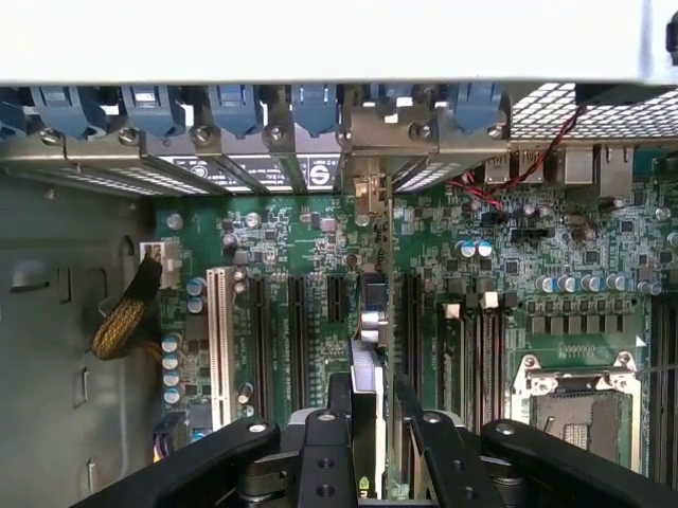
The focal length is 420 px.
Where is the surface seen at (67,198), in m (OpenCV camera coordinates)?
(-0.103, -0.023, 0.157)

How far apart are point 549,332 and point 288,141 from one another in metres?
0.187

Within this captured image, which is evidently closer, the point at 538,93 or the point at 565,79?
the point at 565,79

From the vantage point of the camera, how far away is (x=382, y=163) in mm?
134

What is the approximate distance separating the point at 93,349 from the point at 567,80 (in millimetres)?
174

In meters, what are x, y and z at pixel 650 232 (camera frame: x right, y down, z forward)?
(0.177, -0.015, 0.233)

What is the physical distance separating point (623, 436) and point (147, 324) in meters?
0.273

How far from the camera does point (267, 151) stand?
0.118 m

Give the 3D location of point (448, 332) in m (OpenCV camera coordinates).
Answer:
(0.060, 0.040, 0.228)

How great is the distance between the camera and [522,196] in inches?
8.94

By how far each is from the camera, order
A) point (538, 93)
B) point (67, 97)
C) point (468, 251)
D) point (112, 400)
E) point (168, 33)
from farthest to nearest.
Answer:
point (468, 251)
point (112, 400)
point (538, 93)
point (67, 97)
point (168, 33)

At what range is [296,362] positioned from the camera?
226 millimetres

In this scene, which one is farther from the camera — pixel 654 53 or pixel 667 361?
pixel 667 361

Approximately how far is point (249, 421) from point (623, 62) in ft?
0.363

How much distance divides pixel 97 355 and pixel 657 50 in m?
0.190

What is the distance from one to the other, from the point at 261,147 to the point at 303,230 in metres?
0.109

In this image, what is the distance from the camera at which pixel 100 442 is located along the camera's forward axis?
176mm

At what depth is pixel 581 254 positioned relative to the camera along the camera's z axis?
0.231 m

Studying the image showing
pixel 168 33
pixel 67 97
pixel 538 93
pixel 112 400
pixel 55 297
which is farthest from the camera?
pixel 112 400

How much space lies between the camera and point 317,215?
22.4 cm

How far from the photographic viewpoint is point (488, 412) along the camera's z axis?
23.1 cm

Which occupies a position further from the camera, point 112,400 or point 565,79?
point 112,400

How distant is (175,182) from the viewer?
0.552 feet
